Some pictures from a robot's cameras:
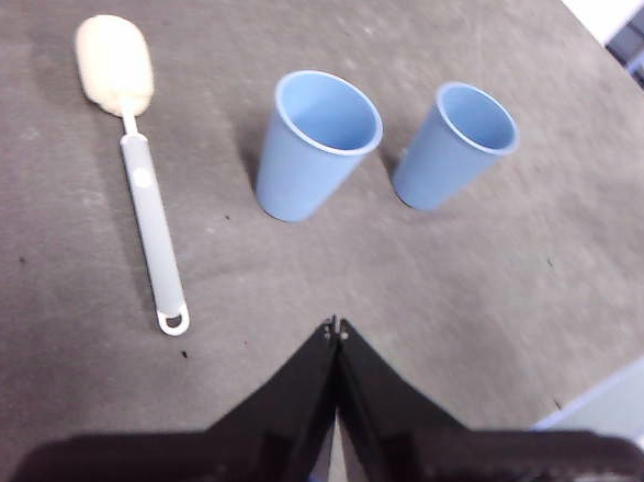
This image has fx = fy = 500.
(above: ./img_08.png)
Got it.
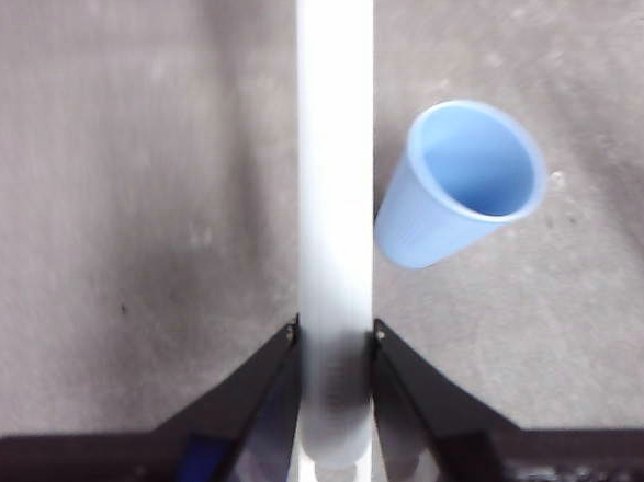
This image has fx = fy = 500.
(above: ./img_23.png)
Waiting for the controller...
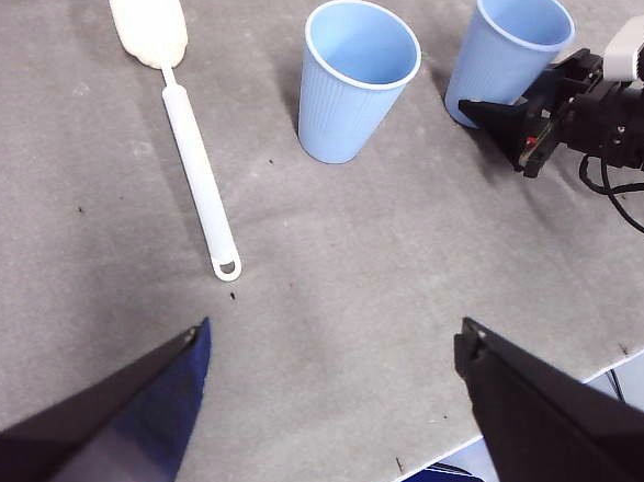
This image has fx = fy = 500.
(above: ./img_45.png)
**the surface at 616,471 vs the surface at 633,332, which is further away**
the surface at 633,332

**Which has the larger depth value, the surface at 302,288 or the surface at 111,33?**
the surface at 111,33

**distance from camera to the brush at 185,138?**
0.381m

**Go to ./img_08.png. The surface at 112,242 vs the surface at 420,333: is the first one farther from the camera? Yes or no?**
no

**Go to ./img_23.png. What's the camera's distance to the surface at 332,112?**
0.108m

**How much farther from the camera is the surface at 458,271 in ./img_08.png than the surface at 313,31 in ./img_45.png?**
0.124m

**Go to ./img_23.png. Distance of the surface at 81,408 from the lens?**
0.281m

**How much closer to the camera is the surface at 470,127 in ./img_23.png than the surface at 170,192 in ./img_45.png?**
0.061m

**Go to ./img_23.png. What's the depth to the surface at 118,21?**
0.402m

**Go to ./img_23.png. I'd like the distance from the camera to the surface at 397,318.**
0.349m

